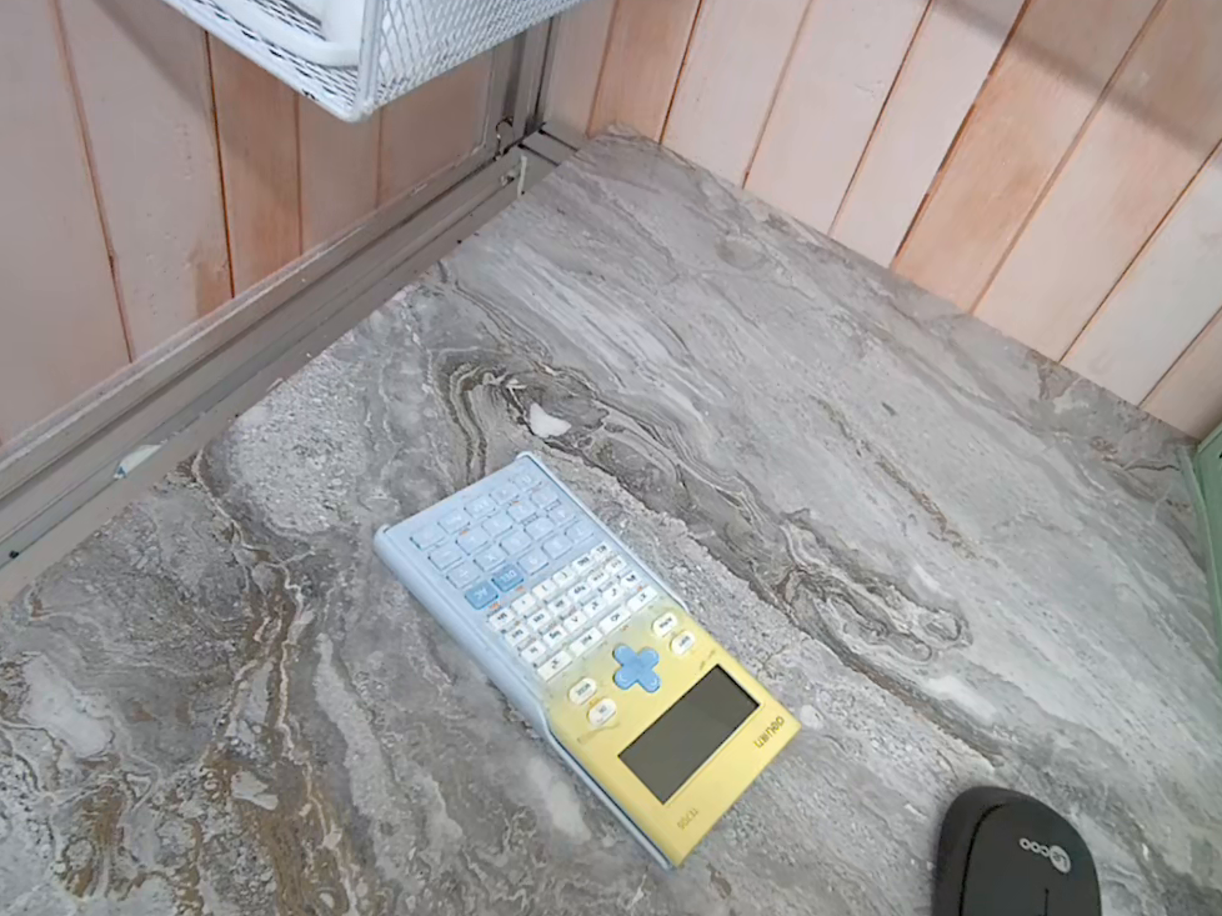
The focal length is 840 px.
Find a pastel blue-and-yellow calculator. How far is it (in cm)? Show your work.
Location: (650, 710)
Opposite edges: (444, 500), (736, 800)
Size in pixels = sqrt((736 - 444)**2 + (800 - 500)**2) = 419 px
Physical size ~ 15.6 cm
Distance = focal length * physical size / size in pixels = 840 * 15.6 / 419 = 31.3 cm
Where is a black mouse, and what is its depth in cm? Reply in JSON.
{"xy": [1016, 912], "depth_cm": 29.0}
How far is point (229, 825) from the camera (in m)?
0.257
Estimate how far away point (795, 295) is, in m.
0.537
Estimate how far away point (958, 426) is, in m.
0.507
